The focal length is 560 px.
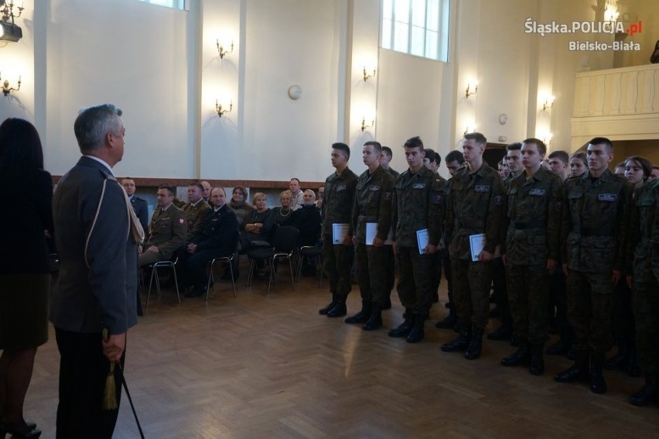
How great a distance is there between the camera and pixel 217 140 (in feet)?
28.8

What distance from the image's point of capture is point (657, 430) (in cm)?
321

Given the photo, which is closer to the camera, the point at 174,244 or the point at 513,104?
the point at 174,244

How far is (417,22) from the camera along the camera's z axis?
11469mm

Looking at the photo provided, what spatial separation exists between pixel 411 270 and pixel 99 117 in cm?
342

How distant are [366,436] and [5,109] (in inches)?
243

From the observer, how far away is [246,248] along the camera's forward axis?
7375 millimetres

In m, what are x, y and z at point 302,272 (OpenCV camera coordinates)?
(-0.41, 0.78, 8.21)

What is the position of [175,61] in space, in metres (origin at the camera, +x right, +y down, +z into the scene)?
(-2.33, -2.39, 8.44)

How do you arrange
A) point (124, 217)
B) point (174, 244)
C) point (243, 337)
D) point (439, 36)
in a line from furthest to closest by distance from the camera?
point (439, 36), point (174, 244), point (243, 337), point (124, 217)

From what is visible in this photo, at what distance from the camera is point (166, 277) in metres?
7.21

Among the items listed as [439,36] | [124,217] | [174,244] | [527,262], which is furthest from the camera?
[439,36]

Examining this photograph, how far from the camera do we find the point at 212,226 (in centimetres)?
655

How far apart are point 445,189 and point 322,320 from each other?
1.78 meters

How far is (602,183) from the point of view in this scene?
3777 millimetres

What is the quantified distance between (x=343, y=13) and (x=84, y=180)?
8956mm

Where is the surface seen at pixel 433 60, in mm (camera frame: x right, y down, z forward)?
(2172, -3327, 11625)

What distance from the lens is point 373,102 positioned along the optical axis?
10.5 metres

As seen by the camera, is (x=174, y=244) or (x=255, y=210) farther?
(x=255, y=210)

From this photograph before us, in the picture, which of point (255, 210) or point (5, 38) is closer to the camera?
point (5, 38)

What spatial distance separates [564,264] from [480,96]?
9.09 meters

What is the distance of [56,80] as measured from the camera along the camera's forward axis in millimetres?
7348

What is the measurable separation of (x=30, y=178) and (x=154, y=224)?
12.5ft
